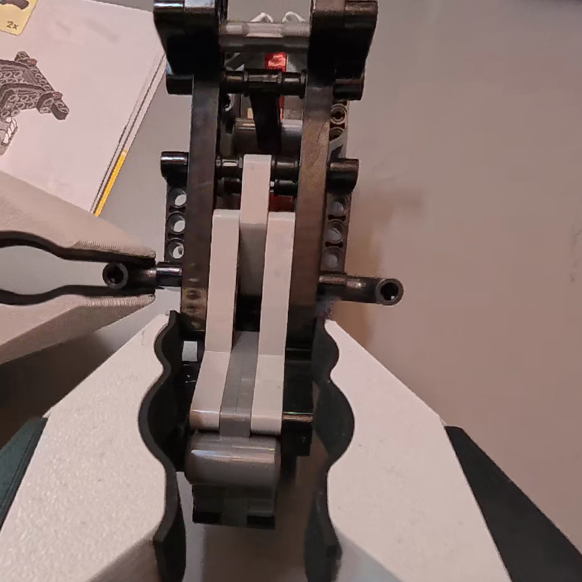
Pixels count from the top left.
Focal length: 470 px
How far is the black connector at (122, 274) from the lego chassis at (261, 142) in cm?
6.3
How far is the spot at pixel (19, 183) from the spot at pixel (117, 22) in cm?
17.2
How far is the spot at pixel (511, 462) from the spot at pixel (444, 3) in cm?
22.5
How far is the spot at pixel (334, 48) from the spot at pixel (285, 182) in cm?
3.6
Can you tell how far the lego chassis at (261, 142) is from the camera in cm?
16.5
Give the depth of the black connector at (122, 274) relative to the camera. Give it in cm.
14.5
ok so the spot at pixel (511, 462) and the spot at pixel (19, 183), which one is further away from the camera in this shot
spot at pixel (511, 462)
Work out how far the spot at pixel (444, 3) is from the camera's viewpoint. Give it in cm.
27.3
